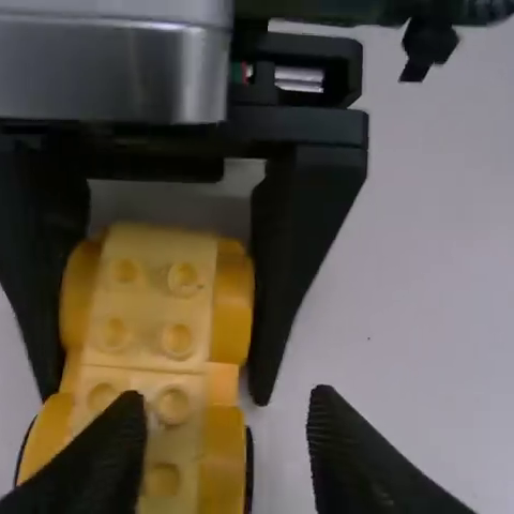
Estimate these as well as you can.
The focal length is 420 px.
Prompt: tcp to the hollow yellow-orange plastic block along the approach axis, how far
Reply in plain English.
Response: 1 inch in the pointing direction.

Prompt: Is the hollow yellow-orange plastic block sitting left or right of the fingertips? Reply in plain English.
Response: Left, I think.

